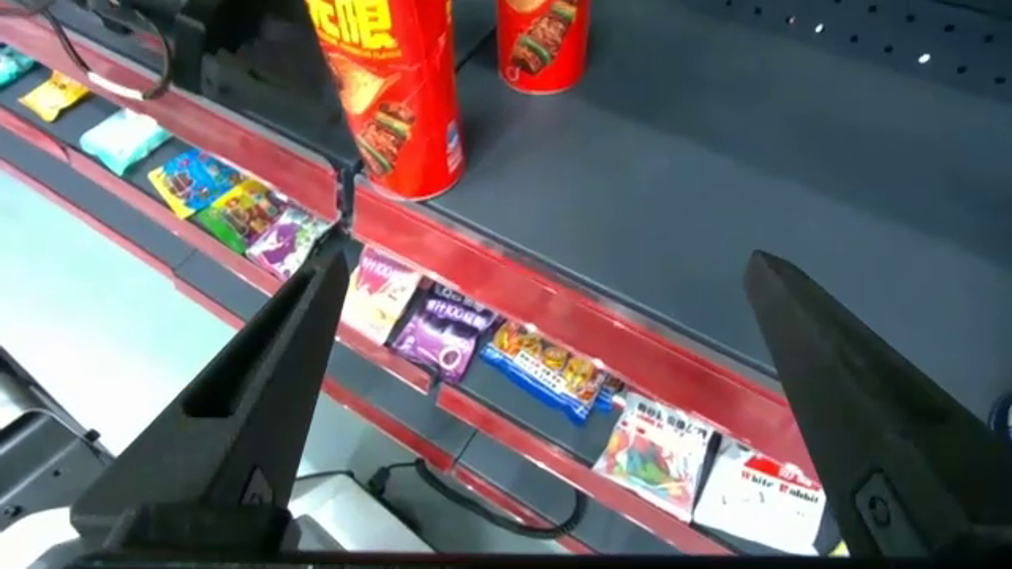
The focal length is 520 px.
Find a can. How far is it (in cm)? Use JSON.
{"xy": [385, 37], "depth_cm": 23.4}
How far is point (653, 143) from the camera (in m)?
0.361
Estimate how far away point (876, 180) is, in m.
0.340
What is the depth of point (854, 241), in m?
0.316
